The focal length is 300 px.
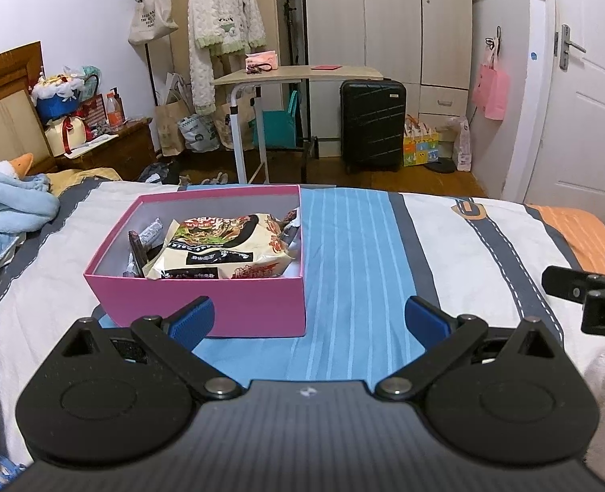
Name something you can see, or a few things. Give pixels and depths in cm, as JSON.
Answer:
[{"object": "pink box", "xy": [257, 309], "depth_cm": 33.2}]

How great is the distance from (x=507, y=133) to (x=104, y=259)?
160.8 centimetres

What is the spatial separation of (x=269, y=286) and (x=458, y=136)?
177.2 centimetres

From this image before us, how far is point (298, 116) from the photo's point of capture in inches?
62.00

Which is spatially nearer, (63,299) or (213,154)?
(63,299)

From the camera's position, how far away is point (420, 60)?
4.650 feet

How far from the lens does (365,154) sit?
5.309 feet

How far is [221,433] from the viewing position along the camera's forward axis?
0.047 m

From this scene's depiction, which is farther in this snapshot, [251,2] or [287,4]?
[287,4]

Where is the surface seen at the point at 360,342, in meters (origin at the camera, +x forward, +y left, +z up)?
(0.355, -0.071, -0.120)

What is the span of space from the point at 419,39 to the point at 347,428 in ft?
6.238

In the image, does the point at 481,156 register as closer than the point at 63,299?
No

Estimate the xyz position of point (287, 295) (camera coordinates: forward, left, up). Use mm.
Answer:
(318, 16, -52)

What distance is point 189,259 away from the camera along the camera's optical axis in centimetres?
31.3

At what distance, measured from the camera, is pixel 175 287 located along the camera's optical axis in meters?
0.307

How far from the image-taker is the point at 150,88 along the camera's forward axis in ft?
4.958

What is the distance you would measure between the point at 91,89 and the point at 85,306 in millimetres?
1169

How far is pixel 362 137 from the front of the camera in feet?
5.092
